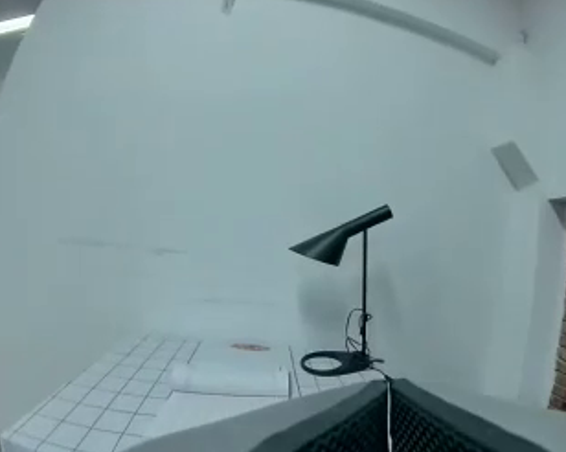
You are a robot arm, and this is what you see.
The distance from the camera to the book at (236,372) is sixty-three centimetres.
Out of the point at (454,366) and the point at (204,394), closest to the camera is the point at (204,394).
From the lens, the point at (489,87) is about one hundred two centimetres away.
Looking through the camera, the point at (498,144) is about ninety-nine centimetres away.
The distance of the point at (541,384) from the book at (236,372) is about one hundred twenty-eight centimetres.
